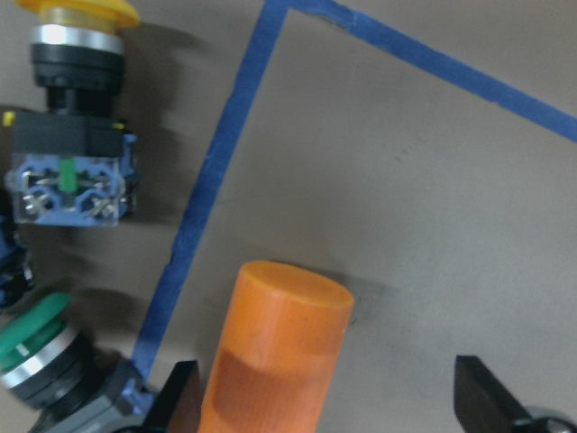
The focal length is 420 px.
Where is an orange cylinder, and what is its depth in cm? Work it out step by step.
Position in the image: (274, 348)
Edges: (219, 342), (332, 373)
Apparent span = √((332 - 219)² + (373 - 342)²) = 117 px
Actual span ≈ 4.4 cm
Distance = focal length × actual span / apparent span = 420 × 4.4 / 117 = 15.8 cm
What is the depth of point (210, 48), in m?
0.170
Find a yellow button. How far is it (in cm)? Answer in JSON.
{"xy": [73, 109], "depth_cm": 14.5}
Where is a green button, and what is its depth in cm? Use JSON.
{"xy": [37, 348], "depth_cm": 14.6}
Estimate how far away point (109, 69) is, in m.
0.146
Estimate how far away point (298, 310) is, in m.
0.146
